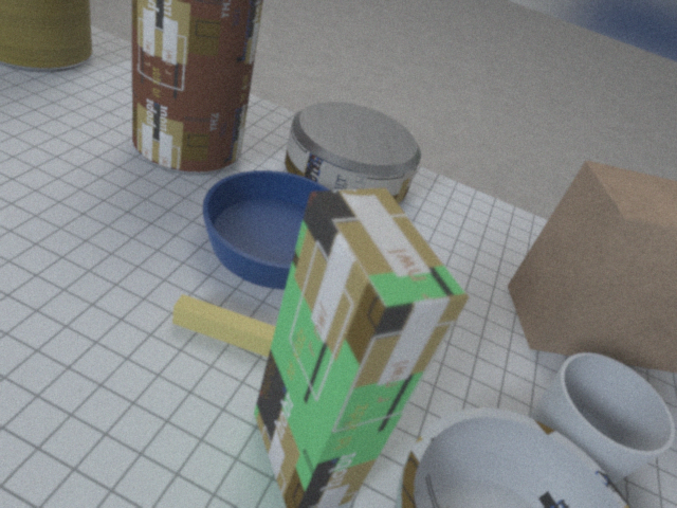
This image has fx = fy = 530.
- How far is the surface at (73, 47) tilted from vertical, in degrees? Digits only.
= 0
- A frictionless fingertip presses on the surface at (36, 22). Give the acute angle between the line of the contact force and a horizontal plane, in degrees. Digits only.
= 0
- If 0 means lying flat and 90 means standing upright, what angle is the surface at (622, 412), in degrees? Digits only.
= 85
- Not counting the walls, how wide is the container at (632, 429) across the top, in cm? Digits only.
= 4
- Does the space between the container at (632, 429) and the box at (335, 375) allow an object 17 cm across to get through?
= no
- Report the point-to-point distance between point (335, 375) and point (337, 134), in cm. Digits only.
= 21
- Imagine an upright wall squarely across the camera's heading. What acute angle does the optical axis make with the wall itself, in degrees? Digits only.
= 51
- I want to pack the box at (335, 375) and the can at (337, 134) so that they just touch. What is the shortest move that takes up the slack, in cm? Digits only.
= 14
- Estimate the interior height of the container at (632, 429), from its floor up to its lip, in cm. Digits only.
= 3
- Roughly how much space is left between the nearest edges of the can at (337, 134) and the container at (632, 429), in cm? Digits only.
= 14
